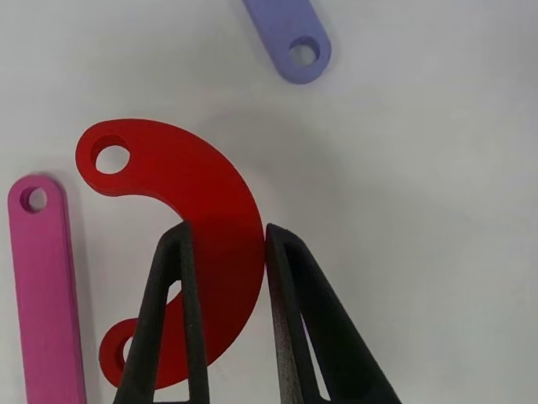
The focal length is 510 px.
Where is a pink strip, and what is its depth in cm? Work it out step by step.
Position in the image: (41, 232)
Edge pixels: (23, 358), (80, 352)
Span in the image = sqrt((80 - 23)^2 + (358 - 352)^2) = 57 px
Physical span ≈ 2.0 cm
Depth = focal length * physical span / span in the image = 510 * 2.0 / 57 = 17.9 cm
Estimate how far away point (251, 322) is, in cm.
17.3
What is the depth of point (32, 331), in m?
0.170
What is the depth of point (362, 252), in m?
0.173
